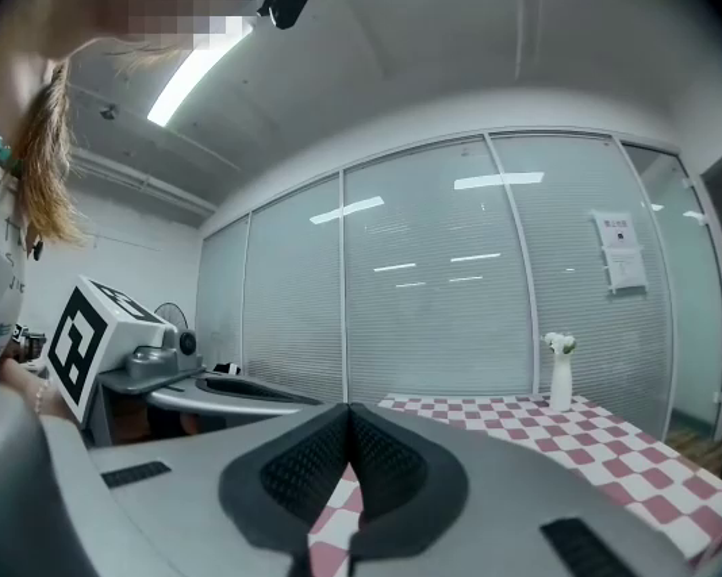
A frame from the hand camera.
the spot at <438, 308> range from camera	1.09 meters.
deeper of the spot at <192, 154> and the spot at <358, 370>	The spot at <192, 154>.
camera proximity the spot at <365, 120> vs the spot at <387, 242>	The spot at <387, 242>.
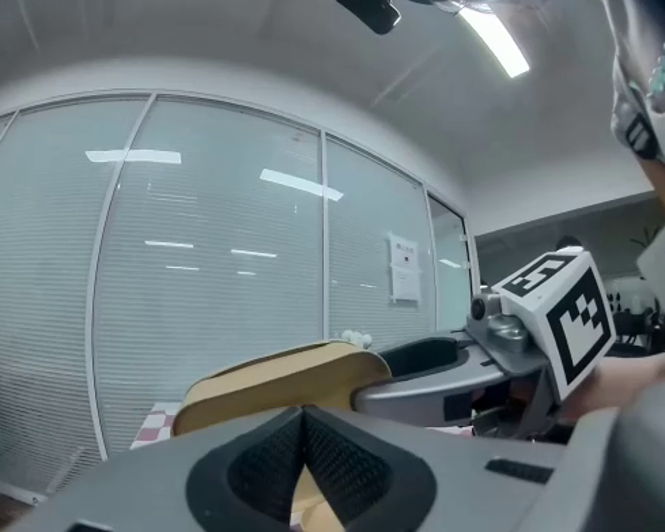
the spot at <369, 279> range from camera	1.28 meters.
deeper of the spot at <479, 275> and the spot at <195, 283>	The spot at <479, 275>.
camera proximity the spot at <313, 187> vs the spot at <457, 166>	The spot at <313, 187>.
